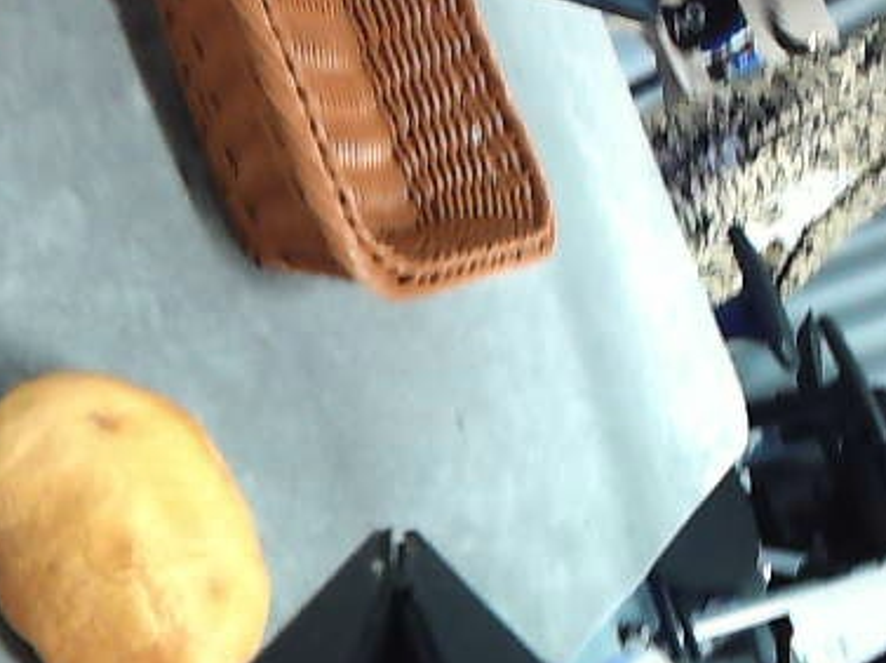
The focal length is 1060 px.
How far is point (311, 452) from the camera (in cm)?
38.7
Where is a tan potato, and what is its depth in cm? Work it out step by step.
Pixel: (106, 513)
Endpoints: (6, 613), (227, 466)
Size in pixels = √((227 − 6)² + (613 − 466)²) = 265 px
True size ≈ 6.1 cm
Distance from the camera = focal length × true size / size in pixels = 1060 × 6.1 / 265 = 24.4 cm
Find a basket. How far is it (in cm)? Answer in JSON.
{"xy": [367, 149], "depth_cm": 48.8}
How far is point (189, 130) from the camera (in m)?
0.392
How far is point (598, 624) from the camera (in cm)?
53.6
